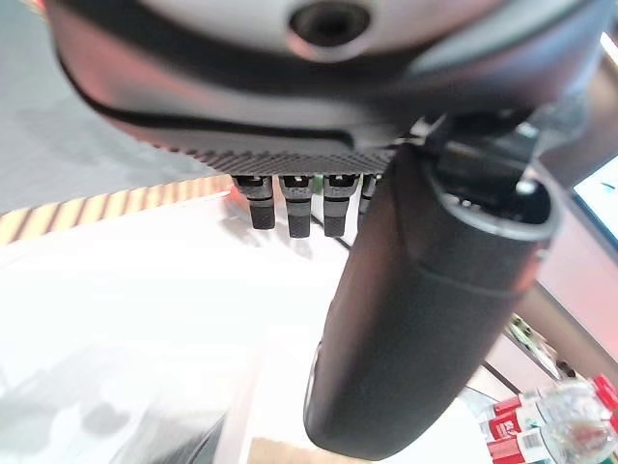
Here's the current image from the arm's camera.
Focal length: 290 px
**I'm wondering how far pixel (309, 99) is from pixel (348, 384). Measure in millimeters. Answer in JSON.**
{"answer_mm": 75}

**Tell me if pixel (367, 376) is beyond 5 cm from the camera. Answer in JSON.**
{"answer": true}

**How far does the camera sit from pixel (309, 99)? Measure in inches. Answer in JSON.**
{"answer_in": 1.9}

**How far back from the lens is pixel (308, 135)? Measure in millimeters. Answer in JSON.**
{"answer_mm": 60}

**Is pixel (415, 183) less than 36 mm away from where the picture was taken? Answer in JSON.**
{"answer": false}

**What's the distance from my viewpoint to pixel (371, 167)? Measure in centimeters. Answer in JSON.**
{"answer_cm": 7.6}

